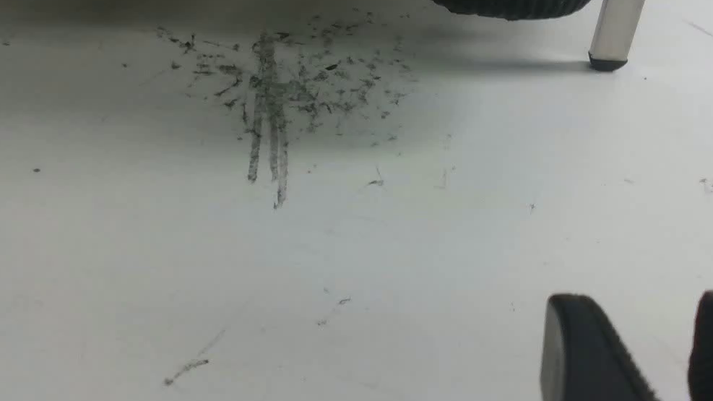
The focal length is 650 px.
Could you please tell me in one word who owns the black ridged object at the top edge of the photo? Unknown
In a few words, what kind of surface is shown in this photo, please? A pale, scuffed floor
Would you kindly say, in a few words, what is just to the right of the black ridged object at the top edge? A pale leg with a black tip
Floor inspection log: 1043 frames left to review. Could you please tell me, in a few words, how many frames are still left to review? 1043 frames
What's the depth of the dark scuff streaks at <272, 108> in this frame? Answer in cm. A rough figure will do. 35 cm.
